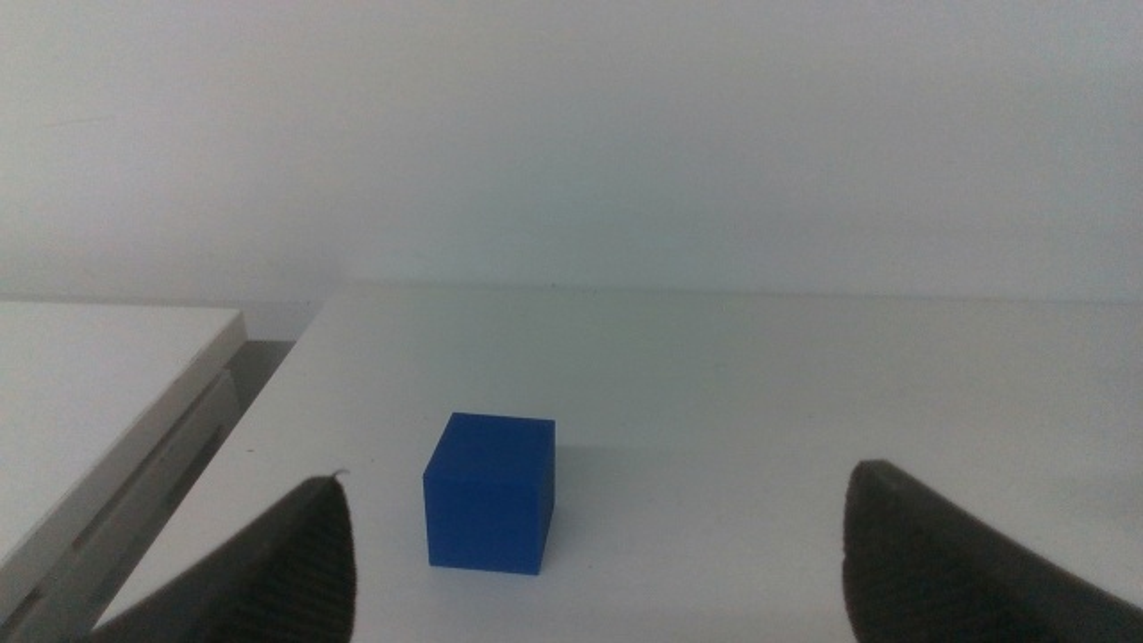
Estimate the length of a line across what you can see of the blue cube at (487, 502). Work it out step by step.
Real span: about 6.9 cm
Edges: (482, 569), (495, 416)
Span in the image = sqrt((495 - 482)^2 + (569 - 416)^2) = 154 px
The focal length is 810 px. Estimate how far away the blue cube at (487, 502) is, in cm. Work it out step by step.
Depth = focal length * real span / span in the image = 810 * 6.9 / 154 = 36.3 cm
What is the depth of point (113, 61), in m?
0.582
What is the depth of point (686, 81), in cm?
57.3
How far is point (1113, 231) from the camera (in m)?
0.607
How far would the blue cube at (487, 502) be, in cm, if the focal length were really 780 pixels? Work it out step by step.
Depth = focal length * real span / span in the image = 780 * 6.9 / 154 = 34.9 cm
